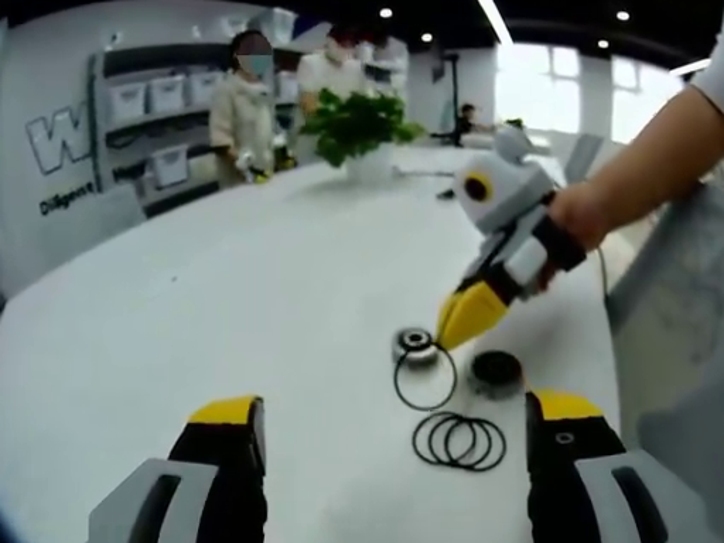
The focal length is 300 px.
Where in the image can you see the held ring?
[424,378]

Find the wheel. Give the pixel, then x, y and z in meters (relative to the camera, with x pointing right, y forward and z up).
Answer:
(416, 344), at (0.045, 0.245, -0.061)

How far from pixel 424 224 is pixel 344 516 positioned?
49.6 centimetres

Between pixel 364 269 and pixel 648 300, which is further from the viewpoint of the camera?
pixel 364 269

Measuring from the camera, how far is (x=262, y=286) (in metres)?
0.393

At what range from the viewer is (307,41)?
2.757 metres

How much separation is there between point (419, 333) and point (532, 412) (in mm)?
168

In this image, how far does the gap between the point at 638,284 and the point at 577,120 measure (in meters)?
4.783

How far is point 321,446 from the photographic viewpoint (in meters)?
0.185

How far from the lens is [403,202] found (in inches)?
26.90

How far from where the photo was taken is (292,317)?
1.071 ft

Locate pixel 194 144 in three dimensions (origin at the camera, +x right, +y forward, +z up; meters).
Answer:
(-1.501, 2.197, 1.083)

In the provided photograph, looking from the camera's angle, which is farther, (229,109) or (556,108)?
(556,108)

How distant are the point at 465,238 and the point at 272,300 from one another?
32.0 cm

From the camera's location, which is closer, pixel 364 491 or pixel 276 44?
pixel 364 491

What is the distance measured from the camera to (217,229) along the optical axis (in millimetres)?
635

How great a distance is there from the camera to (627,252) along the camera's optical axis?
5.566ft

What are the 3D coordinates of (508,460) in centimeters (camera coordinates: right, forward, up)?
(9.3, 15.5, -12.8)

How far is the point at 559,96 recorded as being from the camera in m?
3.289
